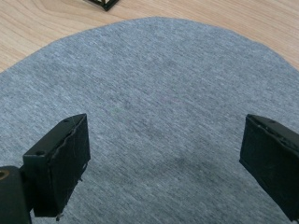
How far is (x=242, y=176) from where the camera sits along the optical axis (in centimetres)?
11.8

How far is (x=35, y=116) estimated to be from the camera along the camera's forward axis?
13.1 centimetres

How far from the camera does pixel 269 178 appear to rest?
0.08 m

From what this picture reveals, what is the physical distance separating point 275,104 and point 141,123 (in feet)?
0.30

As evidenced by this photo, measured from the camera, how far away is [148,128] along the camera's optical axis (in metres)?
0.13

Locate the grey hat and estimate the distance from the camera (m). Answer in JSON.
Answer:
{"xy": [160, 116], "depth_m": 0.133}

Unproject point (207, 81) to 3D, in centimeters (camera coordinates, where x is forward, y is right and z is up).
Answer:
(14.4, 4.1, 2.1)

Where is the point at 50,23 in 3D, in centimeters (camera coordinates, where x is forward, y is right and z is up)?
(17.0, -8.5, 7.5)

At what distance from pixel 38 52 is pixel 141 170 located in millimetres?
111

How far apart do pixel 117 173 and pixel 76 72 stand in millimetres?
76

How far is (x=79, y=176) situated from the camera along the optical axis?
0.264 feet

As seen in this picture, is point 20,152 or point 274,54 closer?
point 20,152

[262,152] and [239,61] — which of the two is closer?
[262,152]

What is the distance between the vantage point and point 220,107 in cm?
13.6

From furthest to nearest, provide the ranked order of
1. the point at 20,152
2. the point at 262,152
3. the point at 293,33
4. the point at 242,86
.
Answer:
1. the point at 293,33
2. the point at 242,86
3. the point at 20,152
4. the point at 262,152

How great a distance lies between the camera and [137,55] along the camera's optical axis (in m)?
0.15

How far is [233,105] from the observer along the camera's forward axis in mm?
136

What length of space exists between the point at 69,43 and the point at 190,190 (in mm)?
131
